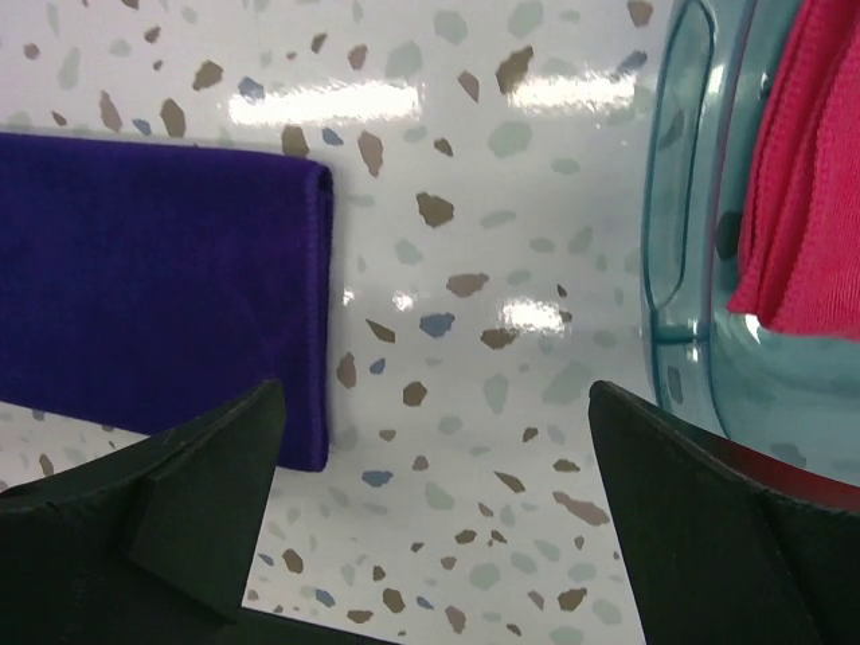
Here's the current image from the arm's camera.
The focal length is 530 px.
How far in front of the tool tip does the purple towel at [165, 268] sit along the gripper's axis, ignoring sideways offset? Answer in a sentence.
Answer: The remaining forward travel before the fingers are even with the purple towel at [165, 268] is 13.0 cm.
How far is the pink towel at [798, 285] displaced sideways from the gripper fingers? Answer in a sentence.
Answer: Lining my fingers up with the pink towel at [798, 285] takes a sideways move of 13.5 cm right.
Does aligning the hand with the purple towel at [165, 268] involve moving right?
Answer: no
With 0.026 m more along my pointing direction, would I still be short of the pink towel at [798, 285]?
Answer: yes
